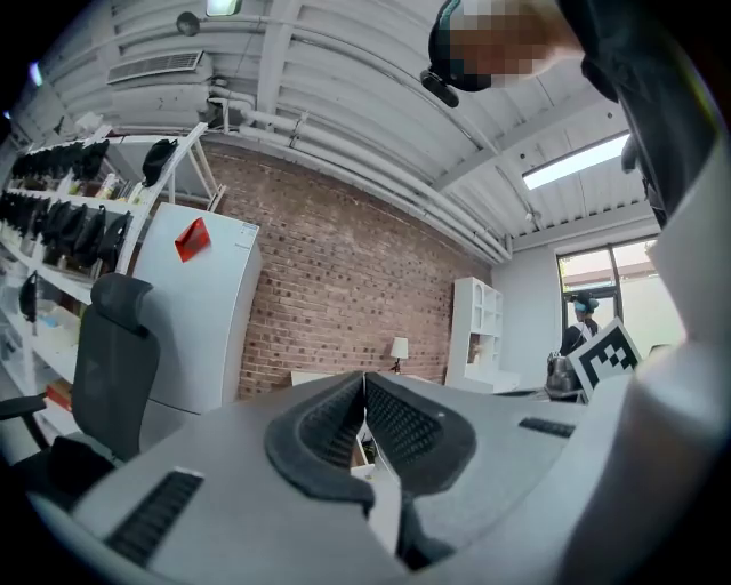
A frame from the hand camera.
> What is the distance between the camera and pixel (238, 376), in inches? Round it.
36in.
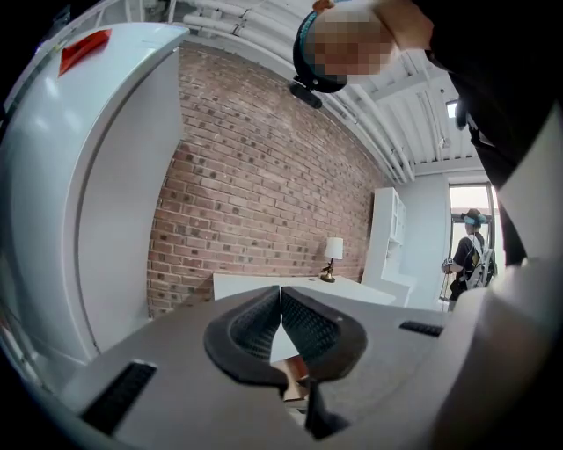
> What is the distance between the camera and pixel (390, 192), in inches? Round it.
56in.
